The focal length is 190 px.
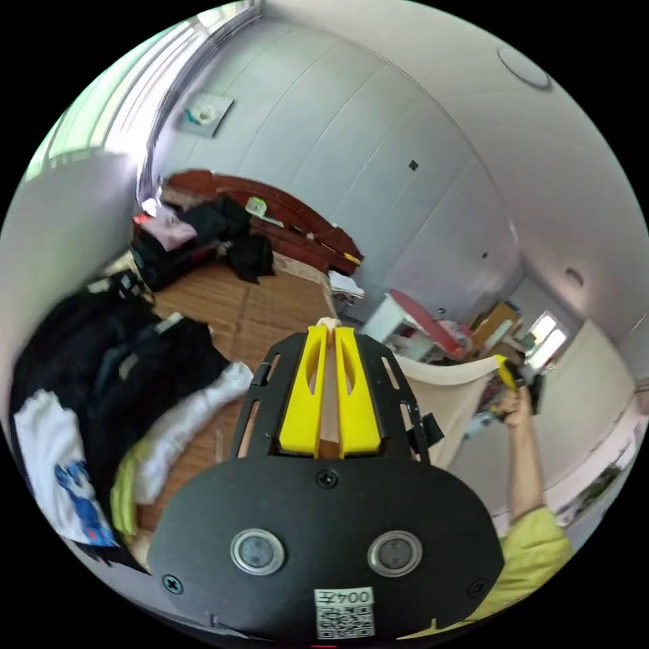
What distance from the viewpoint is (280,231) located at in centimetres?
174.2

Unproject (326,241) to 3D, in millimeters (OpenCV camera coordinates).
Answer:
(6, -1009, 1981)

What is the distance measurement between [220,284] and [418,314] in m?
2.157

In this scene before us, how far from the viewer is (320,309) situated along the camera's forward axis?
162.8cm

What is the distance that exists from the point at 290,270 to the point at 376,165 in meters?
1.469

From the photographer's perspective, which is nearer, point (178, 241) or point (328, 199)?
point (178, 241)

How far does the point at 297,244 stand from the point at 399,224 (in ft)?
4.009

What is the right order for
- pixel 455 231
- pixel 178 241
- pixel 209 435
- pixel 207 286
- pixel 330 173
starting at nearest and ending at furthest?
1. pixel 209 435
2. pixel 178 241
3. pixel 207 286
4. pixel 330 173
5. pixel 455 231

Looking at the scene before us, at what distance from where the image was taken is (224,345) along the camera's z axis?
2.874 ft

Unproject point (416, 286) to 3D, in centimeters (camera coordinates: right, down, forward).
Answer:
(130.7, -65.5, 255.7)

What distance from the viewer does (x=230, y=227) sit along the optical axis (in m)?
1.257

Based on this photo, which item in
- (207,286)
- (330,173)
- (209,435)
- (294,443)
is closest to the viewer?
(294,443)

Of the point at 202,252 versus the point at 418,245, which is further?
the point at 418,245

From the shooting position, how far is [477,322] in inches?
125.06

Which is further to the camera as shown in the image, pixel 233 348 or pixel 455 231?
pixel 455 231

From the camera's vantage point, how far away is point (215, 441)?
1.827 ft

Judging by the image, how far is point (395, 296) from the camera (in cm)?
222.1

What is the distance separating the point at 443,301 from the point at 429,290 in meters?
0.419

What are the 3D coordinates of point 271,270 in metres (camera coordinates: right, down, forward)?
(-0.496, -0.554, 1.635)

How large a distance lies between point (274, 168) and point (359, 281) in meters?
1.679

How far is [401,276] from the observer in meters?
2.434

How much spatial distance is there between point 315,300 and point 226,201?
1.157 metres

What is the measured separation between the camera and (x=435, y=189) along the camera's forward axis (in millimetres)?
1647
